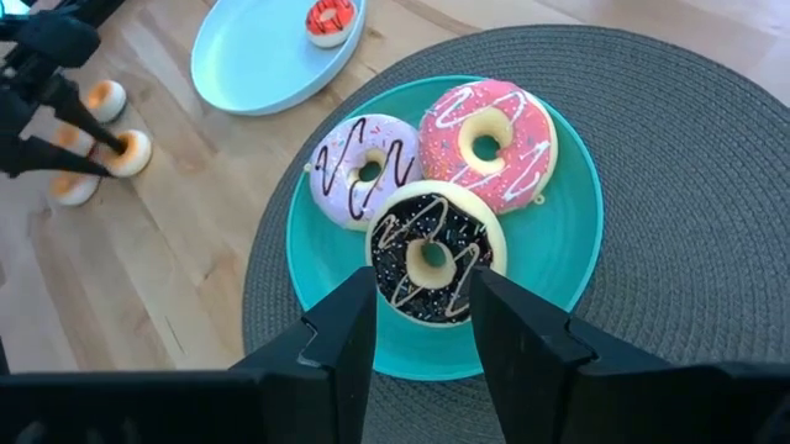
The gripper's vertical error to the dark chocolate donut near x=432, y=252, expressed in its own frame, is 0.042 m down.
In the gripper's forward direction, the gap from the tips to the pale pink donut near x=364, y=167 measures 0.184 m.
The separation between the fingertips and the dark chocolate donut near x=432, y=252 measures 0.122 m.
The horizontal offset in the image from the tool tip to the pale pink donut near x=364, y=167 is 0.032 m to the left.
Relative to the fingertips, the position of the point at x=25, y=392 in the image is lower.
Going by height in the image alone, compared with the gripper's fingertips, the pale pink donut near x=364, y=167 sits higher.
